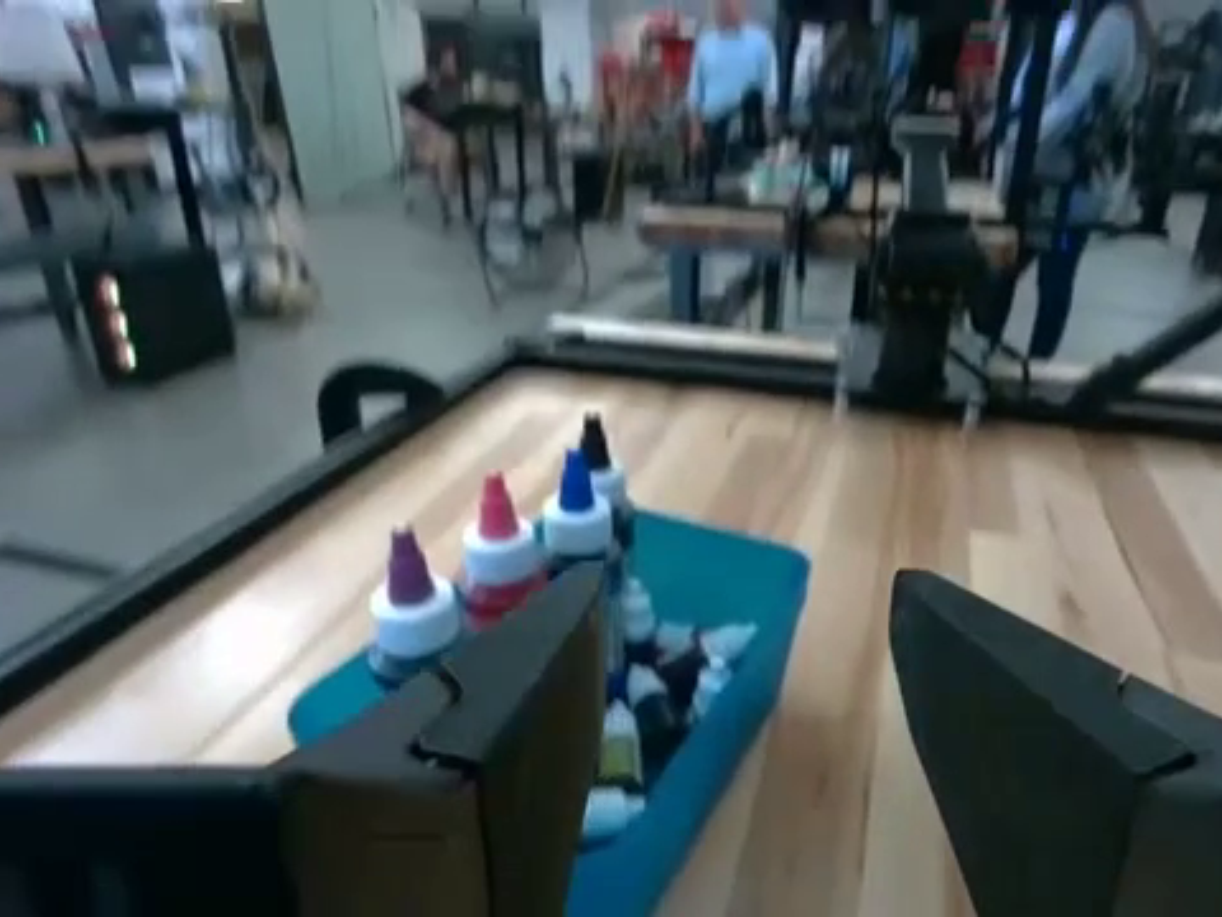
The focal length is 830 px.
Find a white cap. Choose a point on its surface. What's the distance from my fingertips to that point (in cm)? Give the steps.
Where the fingertips would meet: pixel (767, 610), depth ≈ 11.0 cm
White cap: pixel (416, 627), depth ≈ 26.1 cm
Forward = object depth - fingertip depth = 26.1 - 11.0 = 15.1 cm
Right of the fingertips ≈ -9.7 cm
Down from the fingertips ≈ 3.2 cm
Distance = √(forward² + right² + down²) = √(15.1² + (-9.7)² + 3.2²) = 18.2 cm
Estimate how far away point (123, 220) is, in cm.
340.9
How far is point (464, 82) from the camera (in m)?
3.907
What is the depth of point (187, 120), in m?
3.617
